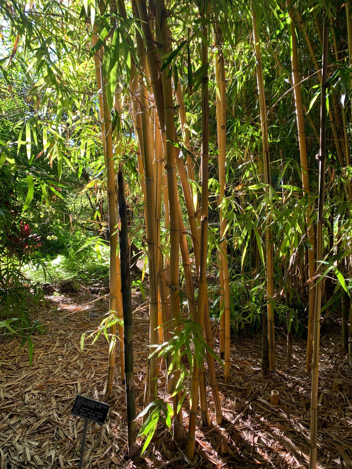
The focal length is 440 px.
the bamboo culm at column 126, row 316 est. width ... 0.04 m.
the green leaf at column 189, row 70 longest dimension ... 0.22 m.
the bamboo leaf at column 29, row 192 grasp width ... 0.03 m.
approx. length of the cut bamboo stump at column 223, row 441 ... 0.16 m.
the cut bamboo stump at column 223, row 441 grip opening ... 0.04 m.
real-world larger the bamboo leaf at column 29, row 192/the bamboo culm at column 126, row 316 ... The bamboo culm.
